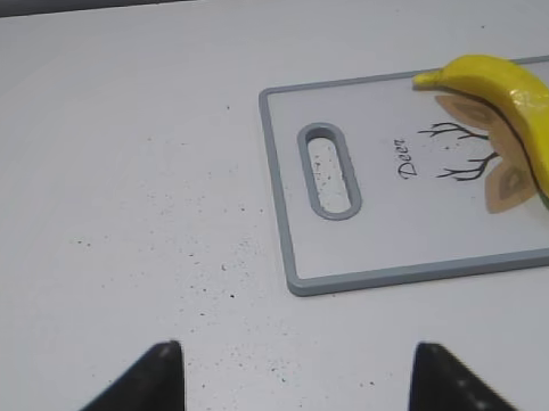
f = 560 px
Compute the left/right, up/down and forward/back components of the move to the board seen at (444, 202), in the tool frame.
Right by 0.117 m, down by 0.054 m, forward by 0.314 m.
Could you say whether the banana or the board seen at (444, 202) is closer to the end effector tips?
The board.
